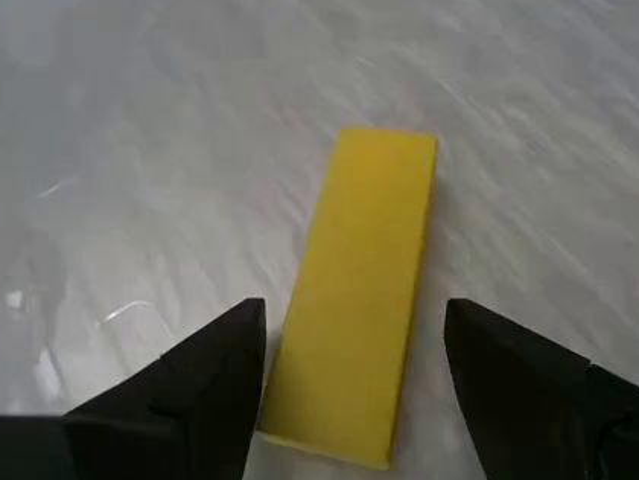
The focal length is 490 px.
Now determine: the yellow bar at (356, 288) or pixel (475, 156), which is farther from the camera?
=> That's pixel (475, 156).
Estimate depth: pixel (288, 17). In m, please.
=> Looks like 0.175 m.
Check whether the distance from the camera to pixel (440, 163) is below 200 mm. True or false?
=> true
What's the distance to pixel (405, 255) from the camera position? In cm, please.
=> 10.5 cm from the camera.
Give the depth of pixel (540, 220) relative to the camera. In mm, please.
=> Roughly 127 mm from the viewpoint.
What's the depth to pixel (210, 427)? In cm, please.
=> Around 6.9 cm.
